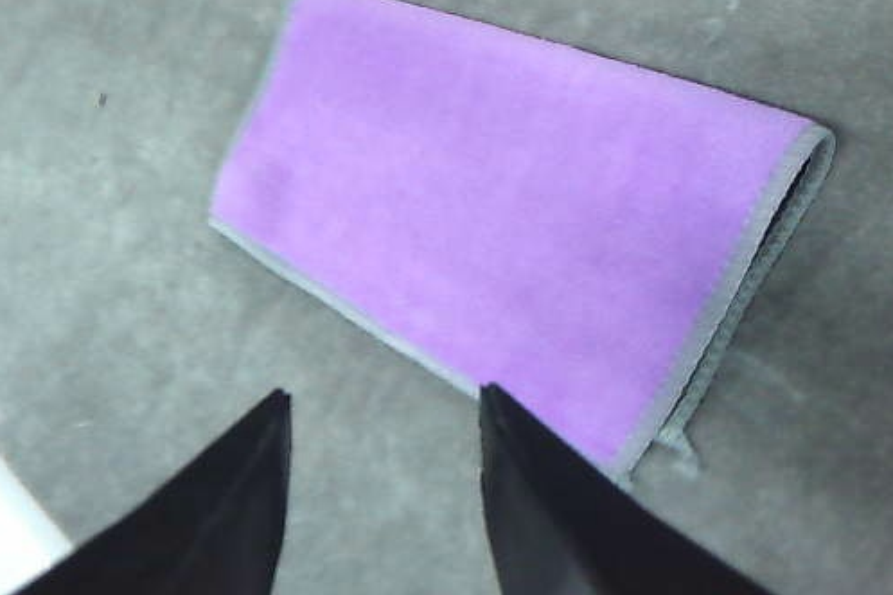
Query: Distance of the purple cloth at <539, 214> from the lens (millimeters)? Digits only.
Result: 289
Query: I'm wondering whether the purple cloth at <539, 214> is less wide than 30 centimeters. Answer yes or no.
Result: yes
